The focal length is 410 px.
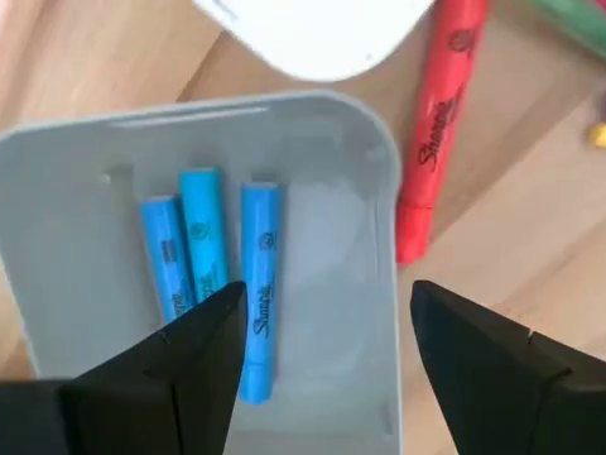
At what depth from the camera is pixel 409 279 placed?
206 millimetres

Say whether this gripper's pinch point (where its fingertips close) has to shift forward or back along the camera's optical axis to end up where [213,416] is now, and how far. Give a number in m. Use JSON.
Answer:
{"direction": "back", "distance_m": 0.034}

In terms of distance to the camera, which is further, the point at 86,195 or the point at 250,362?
the point at 250,362

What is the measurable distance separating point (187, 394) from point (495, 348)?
5.2cm

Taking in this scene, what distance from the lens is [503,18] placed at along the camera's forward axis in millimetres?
168

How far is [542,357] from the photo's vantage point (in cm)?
6.6

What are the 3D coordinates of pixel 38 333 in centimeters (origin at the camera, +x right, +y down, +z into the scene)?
(-10.0, 4.0, 15.1)

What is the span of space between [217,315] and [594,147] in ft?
0.586

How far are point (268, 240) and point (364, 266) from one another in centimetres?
5.0

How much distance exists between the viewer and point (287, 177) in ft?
0.648

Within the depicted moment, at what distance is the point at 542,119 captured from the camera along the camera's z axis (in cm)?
17.6

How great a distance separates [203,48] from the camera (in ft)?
0.620

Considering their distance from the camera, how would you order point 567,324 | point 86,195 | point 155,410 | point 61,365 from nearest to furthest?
1. point 155,410
2. point 61,365
3. point 86,195
4. point 567,324

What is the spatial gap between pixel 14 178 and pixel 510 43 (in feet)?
0.650

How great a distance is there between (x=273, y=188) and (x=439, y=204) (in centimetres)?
7.8

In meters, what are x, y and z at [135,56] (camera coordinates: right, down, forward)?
(-0.081, -0.082, 0.195)

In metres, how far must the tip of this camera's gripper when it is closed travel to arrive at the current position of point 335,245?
0.096

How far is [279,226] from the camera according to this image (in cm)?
19.6

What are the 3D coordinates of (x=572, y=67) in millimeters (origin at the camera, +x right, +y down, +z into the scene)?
(111, -66, 169)

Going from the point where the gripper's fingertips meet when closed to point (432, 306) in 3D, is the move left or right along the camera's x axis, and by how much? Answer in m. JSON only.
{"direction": "right", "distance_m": 0.021}

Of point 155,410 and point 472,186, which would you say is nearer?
point 155,410

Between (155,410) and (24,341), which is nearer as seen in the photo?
(155,410)

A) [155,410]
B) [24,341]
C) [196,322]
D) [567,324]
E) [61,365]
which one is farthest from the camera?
[24,341]

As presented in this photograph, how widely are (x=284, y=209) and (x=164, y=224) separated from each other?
0.058 metres

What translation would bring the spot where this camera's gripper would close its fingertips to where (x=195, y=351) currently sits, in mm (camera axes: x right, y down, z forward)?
(-26, 0, -43)

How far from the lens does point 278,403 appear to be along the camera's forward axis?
0.238 m

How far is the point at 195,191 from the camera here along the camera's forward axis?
0.189 m
